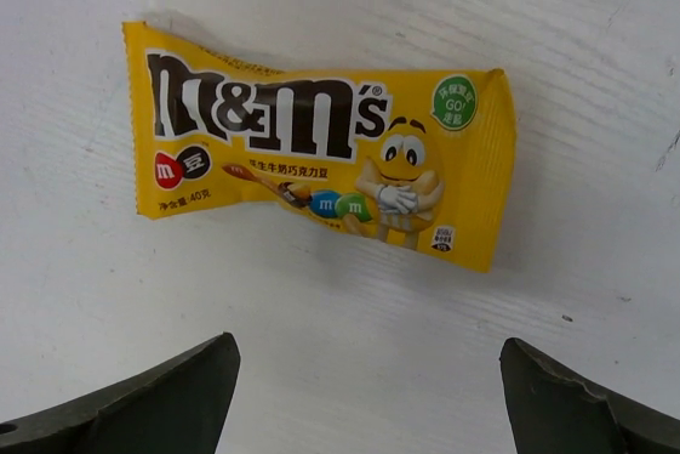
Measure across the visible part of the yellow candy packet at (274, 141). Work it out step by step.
Physical size ≈ 13.2 cm
Edges: (133, 123), (510, 173)
Apparent size = √((510 − 133)² + (173 − 123)²) = 380 px
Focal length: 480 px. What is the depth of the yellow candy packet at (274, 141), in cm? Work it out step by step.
Distance from the camera = focal length × physical size / apparent size = 480 × 13.2 / 380 = 16.7 cm
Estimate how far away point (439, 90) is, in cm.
14.7
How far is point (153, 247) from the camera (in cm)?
20.2
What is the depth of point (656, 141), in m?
0.154
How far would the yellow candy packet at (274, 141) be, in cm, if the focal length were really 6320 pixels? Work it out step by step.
Distance from the camera = focal length × physical size / apparent size = 6320 × 13.2 / 380 = 219.5 cm
